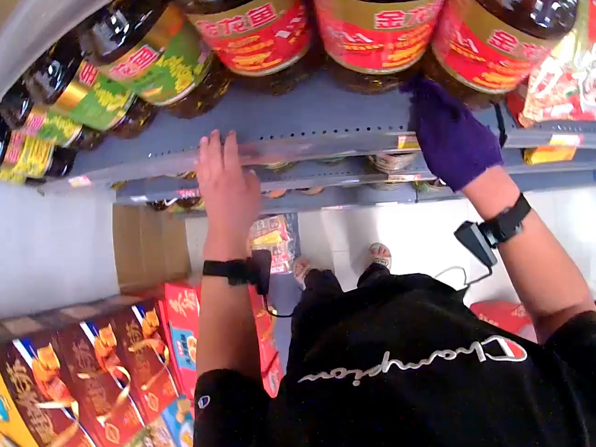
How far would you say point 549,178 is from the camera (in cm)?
94.9

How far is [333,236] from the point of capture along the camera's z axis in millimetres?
1365

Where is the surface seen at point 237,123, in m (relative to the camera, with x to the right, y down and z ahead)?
(-0.112, -0.175, 0.477)

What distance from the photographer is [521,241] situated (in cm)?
26.7

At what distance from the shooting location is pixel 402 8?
0.610 ft

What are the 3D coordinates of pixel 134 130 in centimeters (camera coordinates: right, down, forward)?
(-35.4, -18.1, 50.3)

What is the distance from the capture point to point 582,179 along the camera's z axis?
0.905 meters

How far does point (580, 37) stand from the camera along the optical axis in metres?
0.191

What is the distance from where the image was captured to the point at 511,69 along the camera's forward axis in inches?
8.59

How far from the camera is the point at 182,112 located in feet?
1.547

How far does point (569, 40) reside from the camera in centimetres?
20.3
